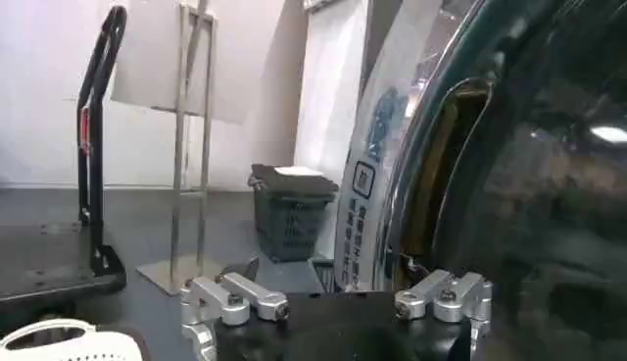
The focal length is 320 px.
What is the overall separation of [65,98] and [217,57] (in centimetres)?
187.8

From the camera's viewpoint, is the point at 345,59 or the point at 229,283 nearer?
the point at 229,283

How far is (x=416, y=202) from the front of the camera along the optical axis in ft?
0.621

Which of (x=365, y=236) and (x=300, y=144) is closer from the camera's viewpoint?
(x=365, y=236)

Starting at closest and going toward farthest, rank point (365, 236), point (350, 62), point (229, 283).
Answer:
1. point (229, 283)
2. point (365, 236)
3. point (350, 62)

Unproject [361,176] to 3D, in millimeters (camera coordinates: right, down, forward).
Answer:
(30, -6, 210)

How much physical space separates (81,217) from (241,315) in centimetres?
137.4

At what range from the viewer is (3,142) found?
224.3 cm

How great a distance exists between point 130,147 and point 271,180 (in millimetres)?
1652

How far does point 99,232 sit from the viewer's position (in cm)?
82.4

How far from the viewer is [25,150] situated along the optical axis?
230.9cm

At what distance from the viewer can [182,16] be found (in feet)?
3.718

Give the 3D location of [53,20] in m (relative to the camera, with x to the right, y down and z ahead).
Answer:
(-1.906, -1.193, 2.291)

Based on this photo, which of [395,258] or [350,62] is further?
[350,62]

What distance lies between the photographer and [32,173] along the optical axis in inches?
92.58

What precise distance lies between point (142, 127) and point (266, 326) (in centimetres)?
287.7

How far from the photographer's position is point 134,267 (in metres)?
1.337

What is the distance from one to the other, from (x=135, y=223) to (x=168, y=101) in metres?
0.980

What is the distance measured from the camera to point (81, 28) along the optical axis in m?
2.390

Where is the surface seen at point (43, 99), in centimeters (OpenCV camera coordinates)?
(-201.5, -62.9, 233.0)

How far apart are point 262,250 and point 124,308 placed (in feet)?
2.347

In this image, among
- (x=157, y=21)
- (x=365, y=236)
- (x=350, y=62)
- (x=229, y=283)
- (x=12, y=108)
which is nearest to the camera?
(x=229, y=283)

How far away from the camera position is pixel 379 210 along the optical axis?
0.193 meters
